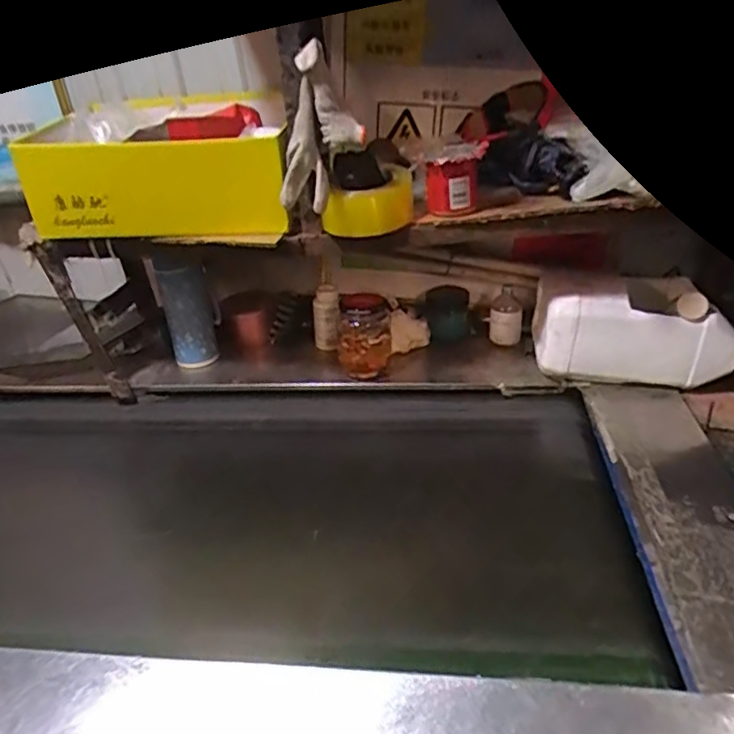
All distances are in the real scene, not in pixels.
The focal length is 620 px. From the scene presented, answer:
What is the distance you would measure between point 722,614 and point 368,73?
2.765ft

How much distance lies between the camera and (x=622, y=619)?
598 mm

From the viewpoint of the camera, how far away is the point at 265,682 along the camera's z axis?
52.0 centimetres

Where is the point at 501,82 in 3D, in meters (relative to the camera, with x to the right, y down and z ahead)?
(0.208, -0.439, 0.966)

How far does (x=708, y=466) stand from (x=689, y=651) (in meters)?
0.297

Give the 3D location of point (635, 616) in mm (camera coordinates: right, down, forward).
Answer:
(256, 238, 595)

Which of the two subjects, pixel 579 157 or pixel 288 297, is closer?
pixel 579 157

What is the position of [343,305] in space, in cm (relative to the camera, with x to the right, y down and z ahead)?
(-3.5, -9.2, 94.6)

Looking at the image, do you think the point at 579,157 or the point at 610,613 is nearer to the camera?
the point at 610,613

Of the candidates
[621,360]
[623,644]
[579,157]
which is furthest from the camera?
[621,360]

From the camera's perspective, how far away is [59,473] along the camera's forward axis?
0.962 meters

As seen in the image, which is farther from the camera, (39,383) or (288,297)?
(288,297)

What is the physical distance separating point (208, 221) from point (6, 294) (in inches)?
17.38

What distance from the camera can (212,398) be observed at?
38.84 inches

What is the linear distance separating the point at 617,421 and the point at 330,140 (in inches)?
20.74

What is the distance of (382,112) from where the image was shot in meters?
1.007

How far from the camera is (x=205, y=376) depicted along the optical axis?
1072mm

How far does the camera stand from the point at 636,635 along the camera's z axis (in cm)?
57.7

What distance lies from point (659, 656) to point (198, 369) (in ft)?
2.593

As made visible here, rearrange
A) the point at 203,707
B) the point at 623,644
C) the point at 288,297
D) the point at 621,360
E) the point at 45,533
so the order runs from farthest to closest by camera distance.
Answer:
1. the point at 288,297
2. the point at 45,533
3. the point at 621,360
4. the point at 623,644
5. the point at 203,707

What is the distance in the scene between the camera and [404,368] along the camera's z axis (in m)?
1.019

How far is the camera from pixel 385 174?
0.793m

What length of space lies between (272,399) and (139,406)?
215mm
